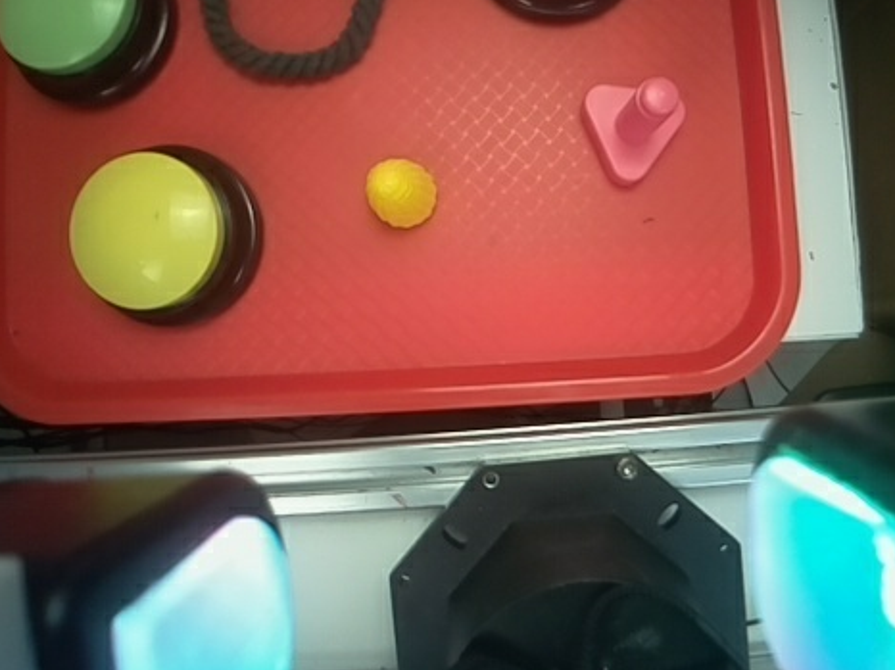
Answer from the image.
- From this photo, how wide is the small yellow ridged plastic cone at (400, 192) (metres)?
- 0.031 m
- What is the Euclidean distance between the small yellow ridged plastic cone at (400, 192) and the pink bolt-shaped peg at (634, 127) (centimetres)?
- 10.8 cm
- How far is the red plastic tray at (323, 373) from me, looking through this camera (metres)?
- 0.298 m
